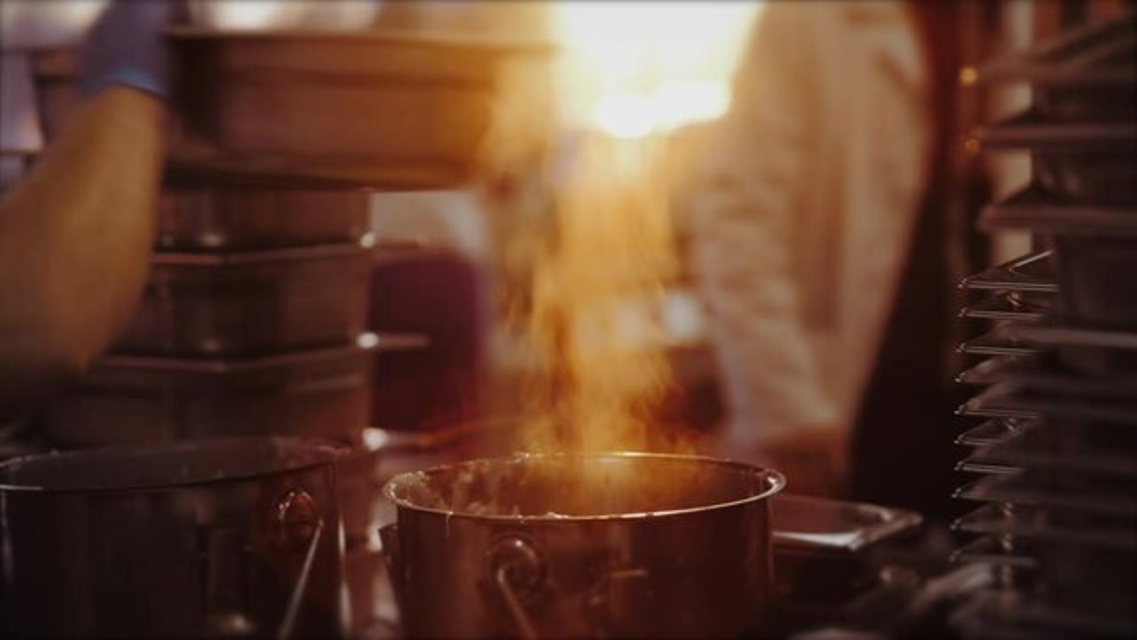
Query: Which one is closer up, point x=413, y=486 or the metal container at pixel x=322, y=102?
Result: point x=413, y=486
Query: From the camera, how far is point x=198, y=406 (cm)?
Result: 244 cm
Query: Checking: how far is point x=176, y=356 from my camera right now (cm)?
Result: 246 cm
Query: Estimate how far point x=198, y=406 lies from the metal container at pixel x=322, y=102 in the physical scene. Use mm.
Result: 420 mm
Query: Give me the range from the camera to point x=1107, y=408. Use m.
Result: 1.53 m
